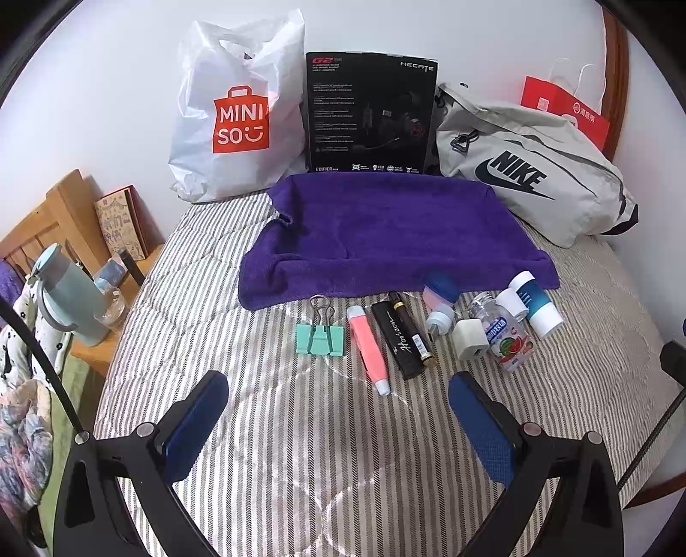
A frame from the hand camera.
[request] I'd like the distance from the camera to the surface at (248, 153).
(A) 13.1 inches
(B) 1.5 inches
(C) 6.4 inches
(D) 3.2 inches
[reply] A
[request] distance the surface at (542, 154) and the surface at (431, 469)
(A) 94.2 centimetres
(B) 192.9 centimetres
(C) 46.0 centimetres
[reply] C
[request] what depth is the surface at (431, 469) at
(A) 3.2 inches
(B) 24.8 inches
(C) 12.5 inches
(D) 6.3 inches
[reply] D
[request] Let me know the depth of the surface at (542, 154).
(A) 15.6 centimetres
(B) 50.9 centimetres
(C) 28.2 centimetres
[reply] C
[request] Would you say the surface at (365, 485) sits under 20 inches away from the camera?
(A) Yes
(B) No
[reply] A
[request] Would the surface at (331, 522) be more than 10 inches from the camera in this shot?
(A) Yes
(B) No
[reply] B
